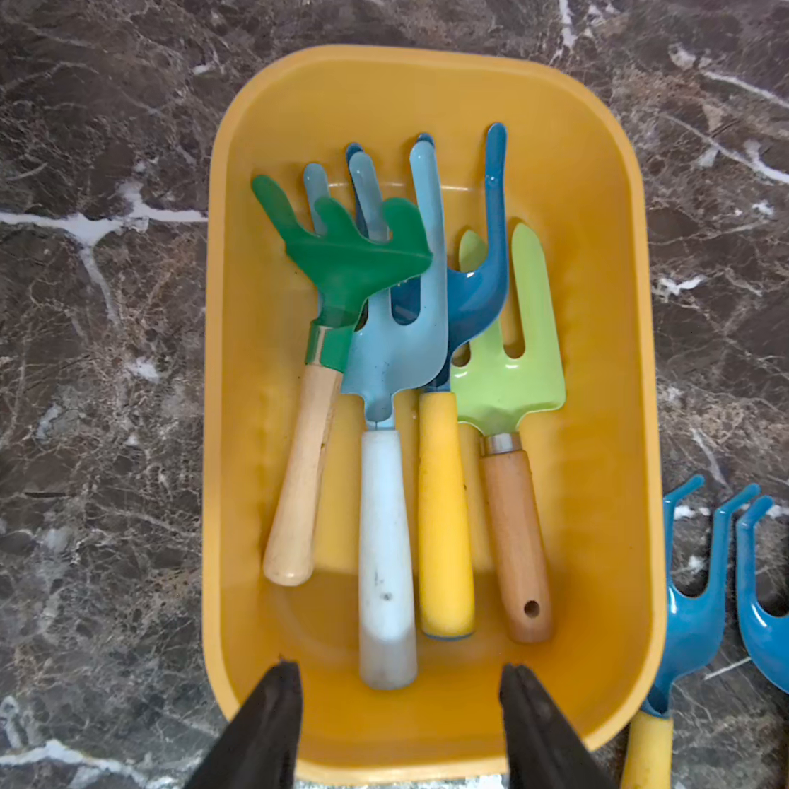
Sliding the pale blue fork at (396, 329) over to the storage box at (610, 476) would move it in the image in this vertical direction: down.
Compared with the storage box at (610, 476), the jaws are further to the left in the image.
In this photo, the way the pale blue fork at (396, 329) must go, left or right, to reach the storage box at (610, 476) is right.
